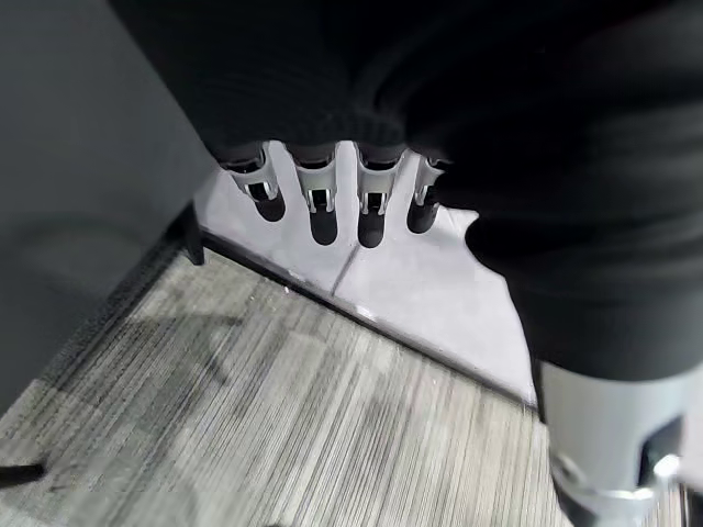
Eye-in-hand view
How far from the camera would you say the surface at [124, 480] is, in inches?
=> 19.5 inches
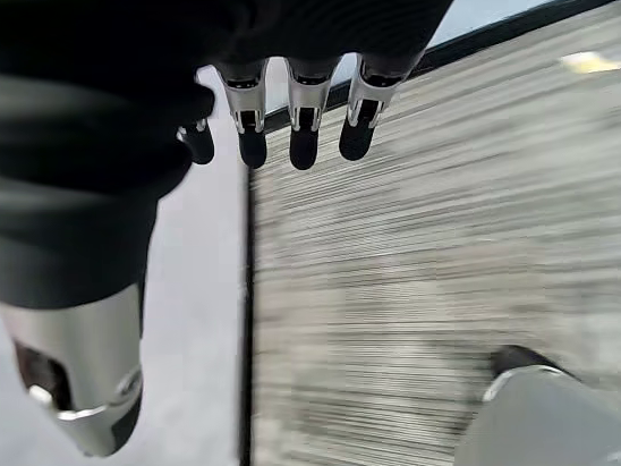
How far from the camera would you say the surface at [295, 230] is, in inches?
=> 30.1 inches
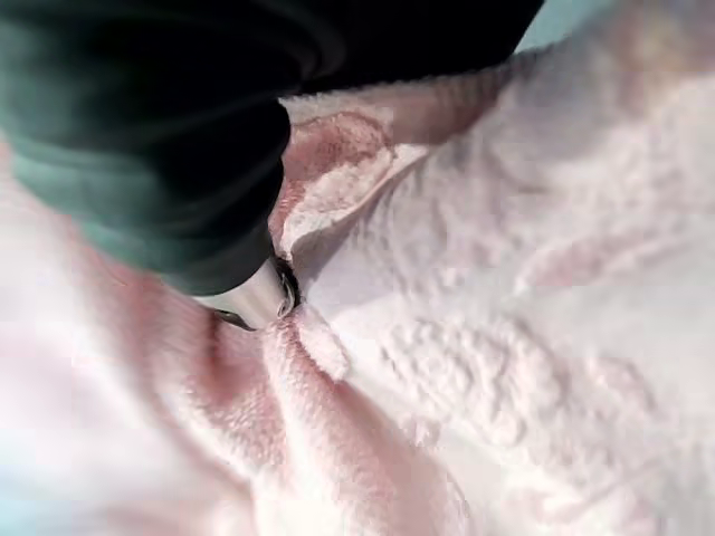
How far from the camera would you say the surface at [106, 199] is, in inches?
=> 2.8 inches
